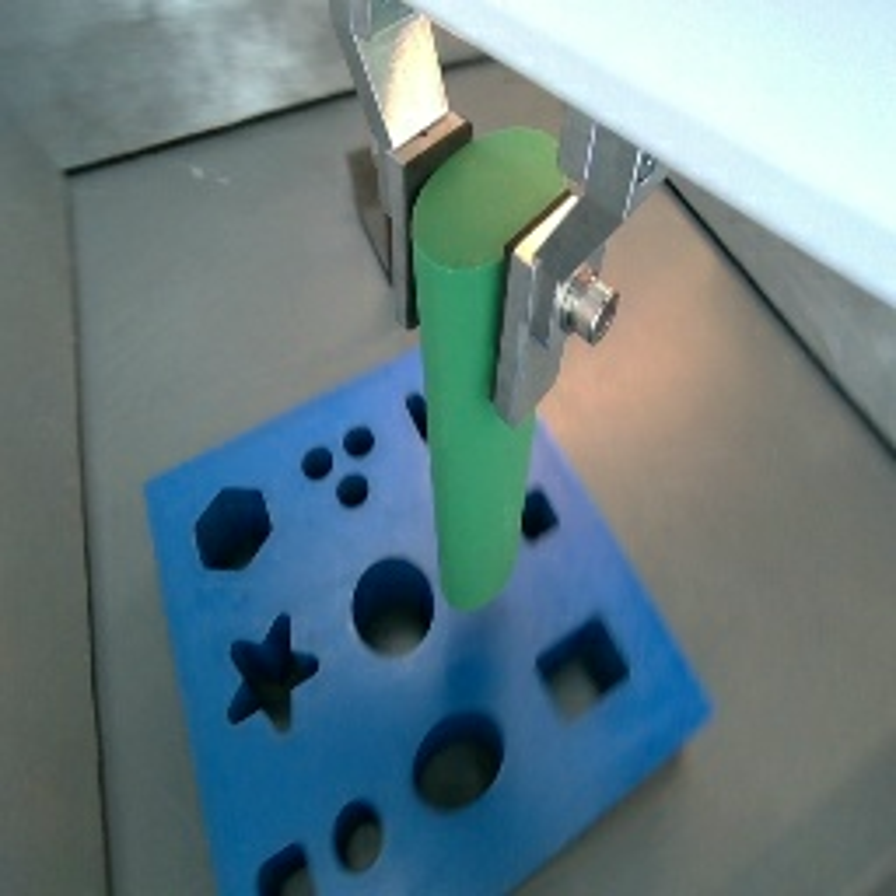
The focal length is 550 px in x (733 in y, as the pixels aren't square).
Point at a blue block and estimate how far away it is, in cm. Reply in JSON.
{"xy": [341, 712], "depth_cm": 26.2}
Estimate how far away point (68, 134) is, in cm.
52.2
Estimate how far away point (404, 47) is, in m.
0.12
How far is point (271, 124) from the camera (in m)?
0.57
